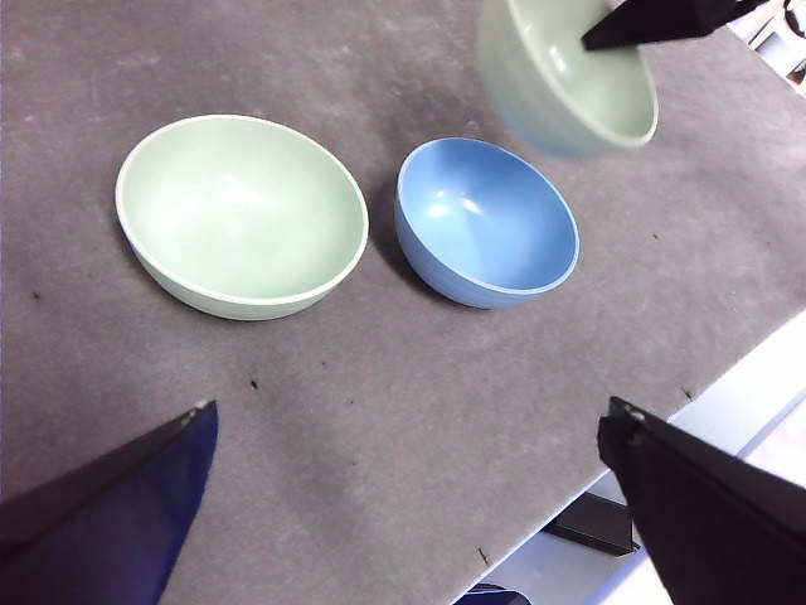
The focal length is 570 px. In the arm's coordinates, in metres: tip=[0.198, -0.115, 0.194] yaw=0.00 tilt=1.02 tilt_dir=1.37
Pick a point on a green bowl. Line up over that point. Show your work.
Green bowl: pixel (242, 213)
Where the gripper would land: (292, 577)
Offset right in the picture ≈ -0.060 m
Offset up in the picture ≈ 0.214 m
Picture right, in the arm's axes = (cos(yaw), sin(yaw)) = (cos(0.00), sin(0.00)) = (1.000, 0.000)
Picture up, in the arm's axes = (-sin(yaw), cos(yaw)) = (0.000, 1.000)
Move = offset right × picture right + offset up × picture up = -0.060 × (1.000, 0.000) + 0.214 × (0.000, 1.000) = (-0.060, 0.214) m
Goal = tip + move = (0.198, -0.115) + (-0.060, 0.214) = (0.138, 0.099) m
Length of the move = √((-0.060)² + 0.214²) = 0.222 m
Lined up already (within 0.02 m)? 0.222 ≥ 0.02, so no
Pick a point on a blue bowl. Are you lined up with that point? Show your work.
Blue bowl: pixel (488, 222)
Where the gripper would land: (292, 577)
Offset right in the picture ≈ 0.122 m
Offset up in the picture ≈ 0.261 m
Picture right, in the arm's axes = (cos(yaw), sin(yaw)) = (cos(0.00), sin(0.00)) = (1.000, 0.000)
Picture up, in the arm's axes = (-sin(yaw), cos(yaw)) = (0.000, 1.000)
Move = offset right × picture right + offset up × picture up = 0.122 × (1.000, 0.000) + 0.261 × (0.000, 1.000) = (0.122, 0.261) m
Goal = tip + move = (0.198, -0.115) + (0.122, 0.261) = (0.320, 0.146) m
Length of the move = √(0.122² + 0.261²) = 0.288 m
Lined up (within 0.02 m)? 0.288 ≥ 0.02, so no
